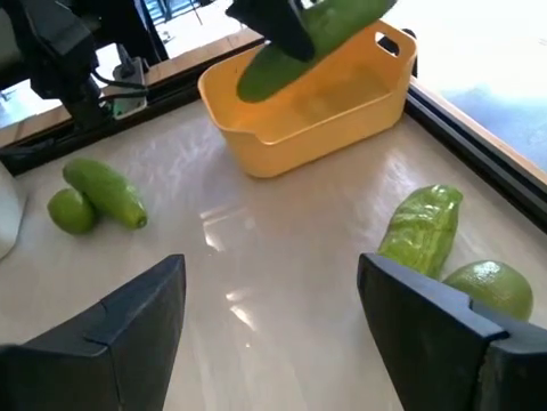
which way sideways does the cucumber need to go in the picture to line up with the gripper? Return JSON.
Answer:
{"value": "left"}
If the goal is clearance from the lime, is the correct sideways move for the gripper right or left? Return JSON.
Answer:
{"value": "left"}
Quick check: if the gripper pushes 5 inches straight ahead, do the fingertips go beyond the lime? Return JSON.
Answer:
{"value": true}
